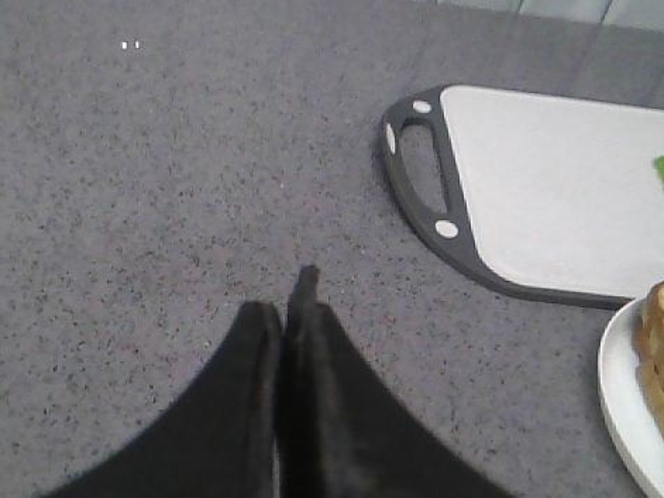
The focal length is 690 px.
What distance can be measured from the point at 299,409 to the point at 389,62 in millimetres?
562

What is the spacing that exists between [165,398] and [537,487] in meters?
0.185

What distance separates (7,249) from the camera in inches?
15.73

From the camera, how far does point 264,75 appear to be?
57.9 cm

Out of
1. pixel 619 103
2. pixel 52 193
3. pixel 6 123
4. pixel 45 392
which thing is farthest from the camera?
pixel 619 103

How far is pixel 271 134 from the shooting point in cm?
51.9

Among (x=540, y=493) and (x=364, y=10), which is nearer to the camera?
(x=540, y=493)

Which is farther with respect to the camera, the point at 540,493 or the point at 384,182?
the point at 384,182

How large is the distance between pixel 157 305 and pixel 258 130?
0.186 metres

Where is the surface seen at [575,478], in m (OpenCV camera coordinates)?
(0.118, 0.111, 0.357)

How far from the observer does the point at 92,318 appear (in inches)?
14.76

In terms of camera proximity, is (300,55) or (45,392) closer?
(45,392)

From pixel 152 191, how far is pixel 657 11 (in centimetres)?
60.6

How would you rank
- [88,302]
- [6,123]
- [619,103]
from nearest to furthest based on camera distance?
[88,302]
[6,123]
[619,103]

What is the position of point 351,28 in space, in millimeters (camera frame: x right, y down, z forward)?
(20, -216, 668)

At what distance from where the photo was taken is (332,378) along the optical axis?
0.094 meters

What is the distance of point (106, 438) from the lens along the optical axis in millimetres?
330

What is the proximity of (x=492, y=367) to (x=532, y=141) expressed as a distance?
0.760 feet

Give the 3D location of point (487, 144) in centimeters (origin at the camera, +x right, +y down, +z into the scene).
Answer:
(12.2, -8.2, 54.7)

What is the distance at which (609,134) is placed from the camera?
1.924ft

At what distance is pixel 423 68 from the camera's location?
0.631 meters

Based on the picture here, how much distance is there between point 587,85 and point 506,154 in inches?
6.85

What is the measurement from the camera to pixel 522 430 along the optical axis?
372mm
